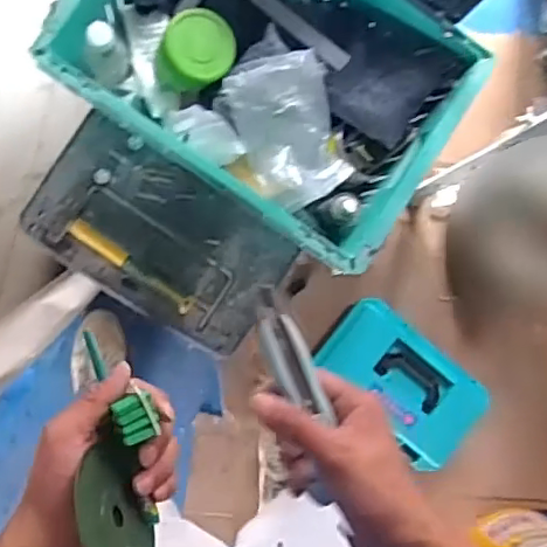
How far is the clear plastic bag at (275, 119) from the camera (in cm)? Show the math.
Edge pixels: (244, 62), (321, 198)
Physical size ≈ 25.0 cm
Apparent size = √((321 - 244)² + (198 - 62)²) = 156 px
Focal length ≈ 680 px
Depth = focal length × physical size / apparent size = 680 × 25.0 / 156 = 109.0 cm
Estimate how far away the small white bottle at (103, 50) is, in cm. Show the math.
Edge pixels: (92, 21), (119, 84)
Physical size ≈ 10.9 cm
Apparent size = √((119 - 92)² + (84 - 21)²) = 69 px
Depth = focal length × physical size / apparent size = 680 × 10.9 / 69 = 107.4 cm
